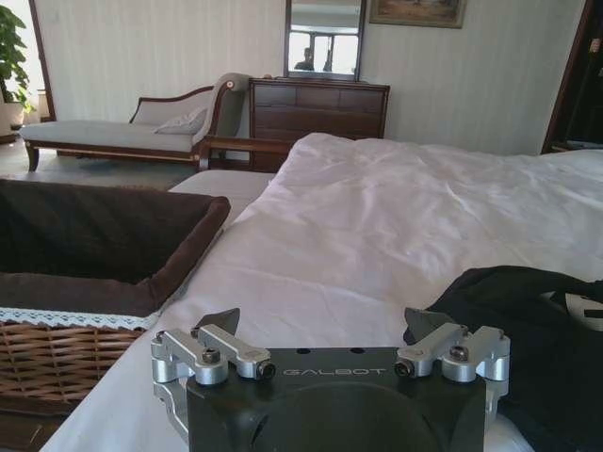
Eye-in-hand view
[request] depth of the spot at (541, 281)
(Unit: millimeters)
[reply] Maybe 381 mm.
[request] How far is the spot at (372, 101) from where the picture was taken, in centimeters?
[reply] I'd say 293.7 cm.
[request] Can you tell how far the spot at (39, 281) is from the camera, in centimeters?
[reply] Looks like 34.0 cm.
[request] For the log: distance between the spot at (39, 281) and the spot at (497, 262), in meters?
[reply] They're about 0.556 m apart.
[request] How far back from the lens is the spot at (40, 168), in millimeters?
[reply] It's about 3190 mm away.
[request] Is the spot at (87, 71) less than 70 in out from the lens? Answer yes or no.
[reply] No.
